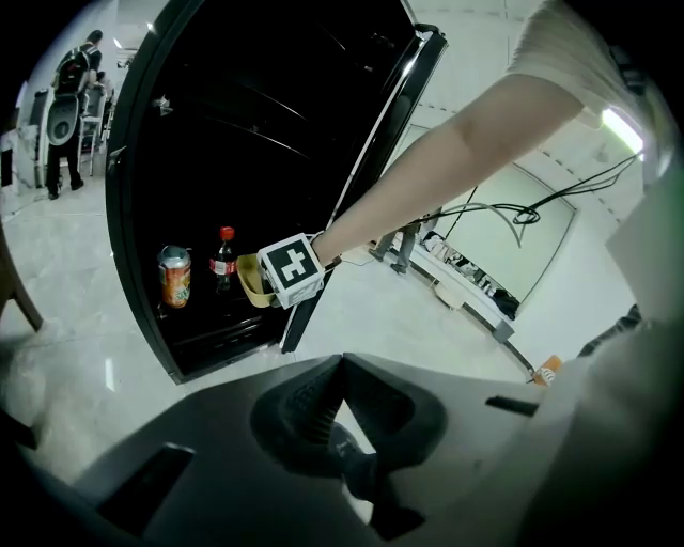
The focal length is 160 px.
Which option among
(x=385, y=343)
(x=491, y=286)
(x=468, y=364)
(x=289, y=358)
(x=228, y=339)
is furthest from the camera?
(x=491, y=286)

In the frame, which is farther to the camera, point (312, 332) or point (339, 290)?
point (339, 290)

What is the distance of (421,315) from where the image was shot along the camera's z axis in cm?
142.4

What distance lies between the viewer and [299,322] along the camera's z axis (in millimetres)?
491

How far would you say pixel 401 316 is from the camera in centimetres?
124.9

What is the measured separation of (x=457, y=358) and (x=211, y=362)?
64.54 inches

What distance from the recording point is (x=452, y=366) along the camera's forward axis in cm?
100.1

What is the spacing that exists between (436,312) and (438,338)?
0.473 meters

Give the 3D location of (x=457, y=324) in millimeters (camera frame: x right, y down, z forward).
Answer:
(1401, 609, 1660)

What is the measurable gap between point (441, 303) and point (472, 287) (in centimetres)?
83.1

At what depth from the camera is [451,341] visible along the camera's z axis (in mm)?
1288

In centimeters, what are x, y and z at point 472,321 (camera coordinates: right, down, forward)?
(201.2, 72.6, 203.1)

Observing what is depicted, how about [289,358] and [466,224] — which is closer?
[289,358]

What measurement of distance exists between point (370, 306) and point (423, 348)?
0.506 meters

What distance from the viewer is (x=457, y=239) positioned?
235.8cm

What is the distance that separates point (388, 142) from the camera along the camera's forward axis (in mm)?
278

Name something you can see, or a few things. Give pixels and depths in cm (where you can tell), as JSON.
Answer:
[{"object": "container", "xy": [249, 281], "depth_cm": 35.8}, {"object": "fridge door", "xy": [369, 160], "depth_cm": 30.1}, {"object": "bottle", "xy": [223, 256], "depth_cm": 28.5}, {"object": "black mini fridge", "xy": [144, 203]}]

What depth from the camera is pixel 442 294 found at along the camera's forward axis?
2033 millimetres
